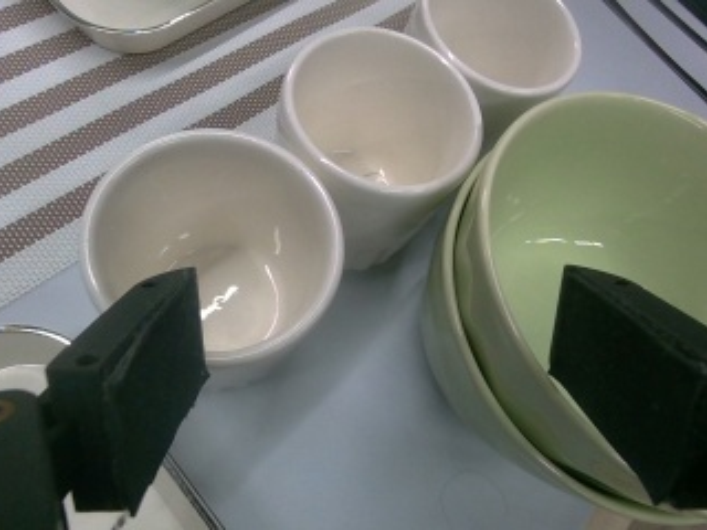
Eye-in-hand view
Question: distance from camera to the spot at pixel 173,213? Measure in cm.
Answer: Approximately 14.6 cm

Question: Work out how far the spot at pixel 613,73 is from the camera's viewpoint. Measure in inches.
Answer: Approximately 11.2 in

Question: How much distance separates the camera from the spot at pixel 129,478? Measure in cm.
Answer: Approximately 6.6 cm

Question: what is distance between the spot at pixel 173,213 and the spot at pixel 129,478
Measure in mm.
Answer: Approximately 95 mm

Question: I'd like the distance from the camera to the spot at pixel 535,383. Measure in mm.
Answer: Approximately 93 mm

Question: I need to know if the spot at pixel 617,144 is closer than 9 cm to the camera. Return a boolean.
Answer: False

